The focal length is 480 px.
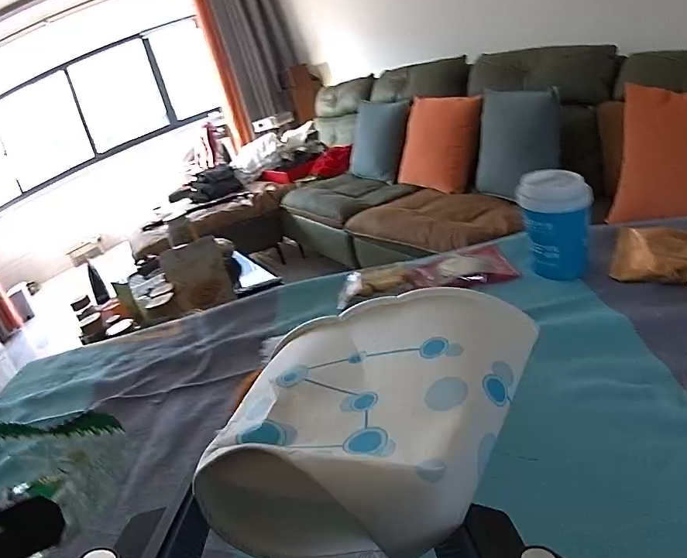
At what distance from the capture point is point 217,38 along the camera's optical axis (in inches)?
131.22

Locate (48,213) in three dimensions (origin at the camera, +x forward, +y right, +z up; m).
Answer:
(4.196, -2.994, 0.790)

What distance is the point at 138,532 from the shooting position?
0.256 ft

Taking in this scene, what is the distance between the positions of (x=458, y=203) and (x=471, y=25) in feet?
3.27

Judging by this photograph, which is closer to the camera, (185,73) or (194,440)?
(194,440)

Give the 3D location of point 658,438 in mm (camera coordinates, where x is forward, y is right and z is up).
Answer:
(183, 154, -69)

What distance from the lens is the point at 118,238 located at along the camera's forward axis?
181.30 inches

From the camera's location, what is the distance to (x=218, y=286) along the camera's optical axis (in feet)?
3.88

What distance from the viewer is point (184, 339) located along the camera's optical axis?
40.7 cm

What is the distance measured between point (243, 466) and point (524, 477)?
15.7 cm

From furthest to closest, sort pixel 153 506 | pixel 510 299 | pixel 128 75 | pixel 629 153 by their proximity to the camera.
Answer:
1. pixel 128 75
2. pixel 629 153
3. pixel 510 299
4. pixel 153 506

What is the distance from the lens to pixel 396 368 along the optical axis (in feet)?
0.35

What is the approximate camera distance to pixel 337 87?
9.407 ft

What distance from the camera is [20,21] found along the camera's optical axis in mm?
2599

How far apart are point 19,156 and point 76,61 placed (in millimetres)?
1112

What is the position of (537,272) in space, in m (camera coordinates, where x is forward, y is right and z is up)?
(0.358, 0.154, 0.009)

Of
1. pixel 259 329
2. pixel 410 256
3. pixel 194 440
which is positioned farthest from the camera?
pixel 410 256

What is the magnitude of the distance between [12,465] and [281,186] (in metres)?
2.33

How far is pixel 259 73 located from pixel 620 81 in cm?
292.4

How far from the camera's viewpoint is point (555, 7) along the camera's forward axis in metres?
1.48

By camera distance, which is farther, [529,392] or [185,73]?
[185,73]

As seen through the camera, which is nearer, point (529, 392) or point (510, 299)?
point (529, 392)

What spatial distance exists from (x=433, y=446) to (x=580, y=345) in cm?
22.2
